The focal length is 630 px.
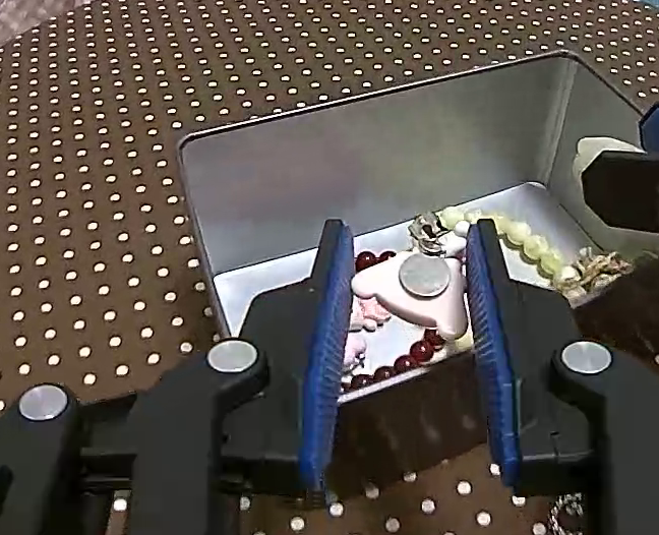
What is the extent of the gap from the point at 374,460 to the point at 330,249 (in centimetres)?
7.3

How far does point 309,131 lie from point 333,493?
0.11 meters

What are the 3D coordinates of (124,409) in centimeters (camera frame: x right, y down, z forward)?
(-2.8, 2.1, 8.3)

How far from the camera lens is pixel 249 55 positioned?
12.57 inches

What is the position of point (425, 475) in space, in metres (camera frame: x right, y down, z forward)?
(0.026, 0.064, 0.182)

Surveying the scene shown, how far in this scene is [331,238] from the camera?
0.12 m

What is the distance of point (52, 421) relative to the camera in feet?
0.25

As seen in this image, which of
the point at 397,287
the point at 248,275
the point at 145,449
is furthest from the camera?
the point at 248,275

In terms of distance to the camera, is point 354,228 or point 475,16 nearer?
point 354,228

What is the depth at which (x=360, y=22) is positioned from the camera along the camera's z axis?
34.0 cm

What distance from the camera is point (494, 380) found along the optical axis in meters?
0.09

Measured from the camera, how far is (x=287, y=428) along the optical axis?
8.0 cm

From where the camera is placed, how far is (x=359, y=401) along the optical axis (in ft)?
0.42

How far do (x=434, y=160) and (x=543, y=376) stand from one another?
0.15 meters

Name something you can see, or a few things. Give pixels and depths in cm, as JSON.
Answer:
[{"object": "pink charm", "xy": [418, 295], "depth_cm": 12.3}, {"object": "tin", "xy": [375, 122], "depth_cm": 19.7}]

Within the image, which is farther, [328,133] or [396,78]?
[396,78]

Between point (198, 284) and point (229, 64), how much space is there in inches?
5.58

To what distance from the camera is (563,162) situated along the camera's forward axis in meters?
0.23
